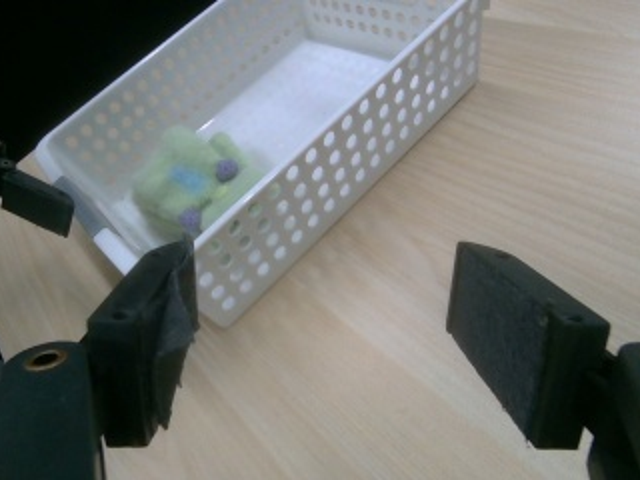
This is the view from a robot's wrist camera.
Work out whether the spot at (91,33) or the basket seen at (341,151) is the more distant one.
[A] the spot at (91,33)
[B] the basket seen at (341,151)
A
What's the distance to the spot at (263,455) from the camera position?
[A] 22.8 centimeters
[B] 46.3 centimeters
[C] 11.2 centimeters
A
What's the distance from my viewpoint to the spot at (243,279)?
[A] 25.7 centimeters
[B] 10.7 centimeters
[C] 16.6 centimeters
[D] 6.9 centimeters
A
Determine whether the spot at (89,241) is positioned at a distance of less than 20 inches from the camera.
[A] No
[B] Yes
B
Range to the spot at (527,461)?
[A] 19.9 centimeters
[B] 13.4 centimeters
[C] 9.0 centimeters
A
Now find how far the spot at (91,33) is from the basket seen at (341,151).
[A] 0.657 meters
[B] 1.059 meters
A
